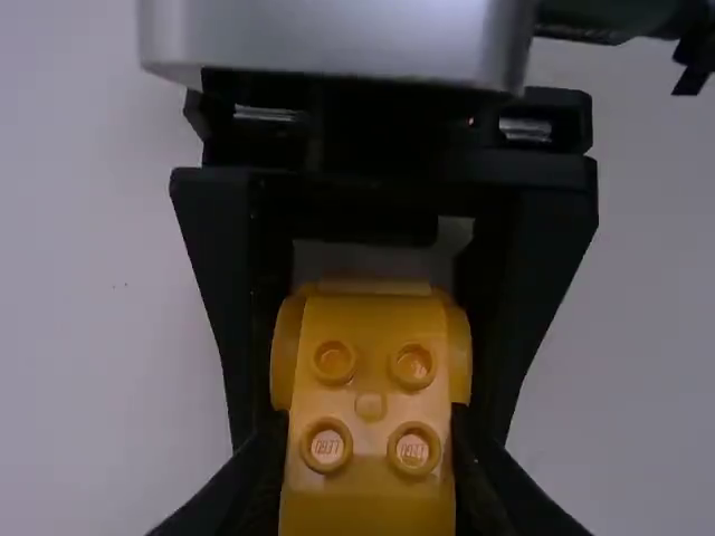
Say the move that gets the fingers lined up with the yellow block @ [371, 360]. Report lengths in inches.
right by 0.0 inches and up by 0.6 inches
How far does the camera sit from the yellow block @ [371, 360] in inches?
~3.6 inches
